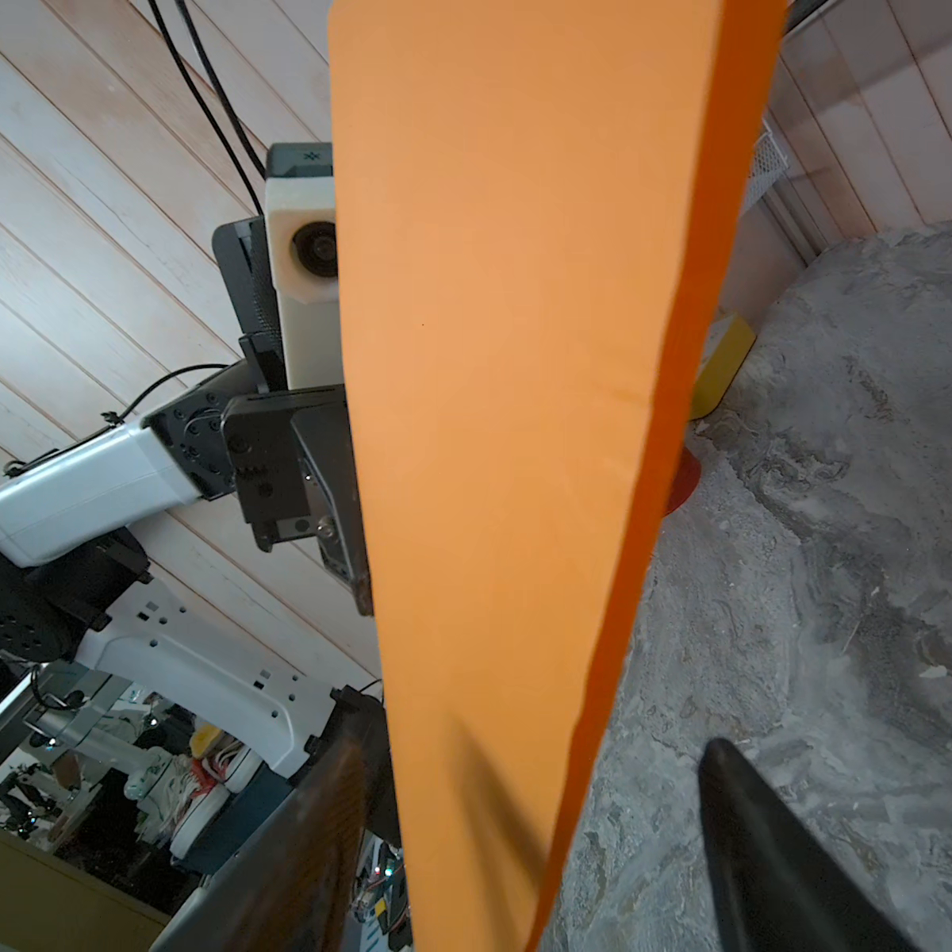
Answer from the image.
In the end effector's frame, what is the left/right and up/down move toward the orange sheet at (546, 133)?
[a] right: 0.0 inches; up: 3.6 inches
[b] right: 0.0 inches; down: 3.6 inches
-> a
